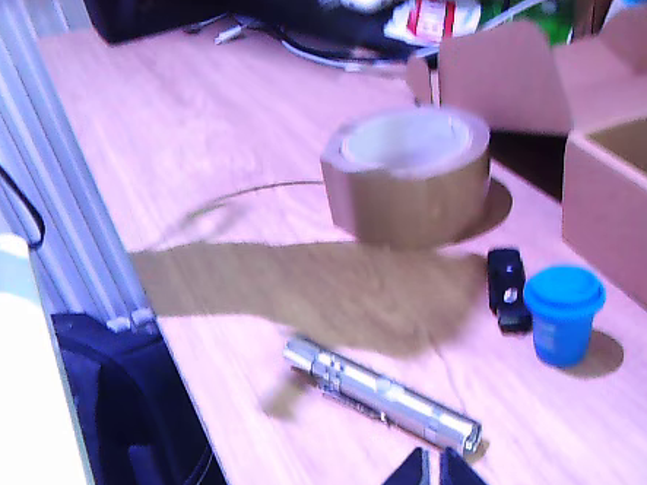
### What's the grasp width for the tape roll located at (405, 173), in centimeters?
10.3

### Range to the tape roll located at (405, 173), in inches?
15.2

